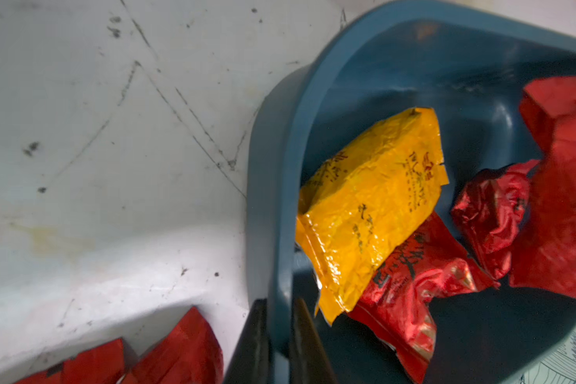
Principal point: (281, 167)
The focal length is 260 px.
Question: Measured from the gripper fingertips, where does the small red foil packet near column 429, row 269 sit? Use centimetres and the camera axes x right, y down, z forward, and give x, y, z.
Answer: (8.2, 0.2, 4.6)

